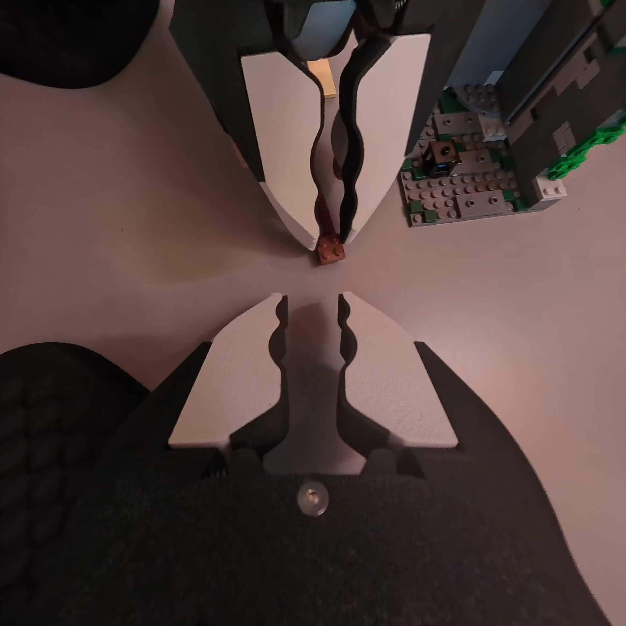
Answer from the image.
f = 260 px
Estimate the camera's range to the spot at (x=203, y=159). (Unit: inches) Digits only.
7.3
How far does the camera sit from the spot at (x=239, y=217) in inches? Digits only.
7.0
Tell me the distance from the camera to the spot at (x=557, y=314). (Unit: inches) Digits only.
6.7
